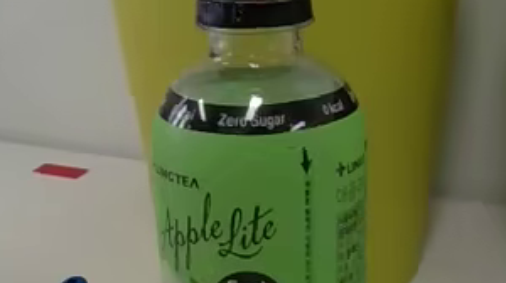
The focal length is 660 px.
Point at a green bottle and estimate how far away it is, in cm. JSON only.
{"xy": [260, 176], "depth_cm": 16.2}
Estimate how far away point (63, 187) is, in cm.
50.9
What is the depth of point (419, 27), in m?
0.314
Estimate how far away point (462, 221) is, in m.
0.454
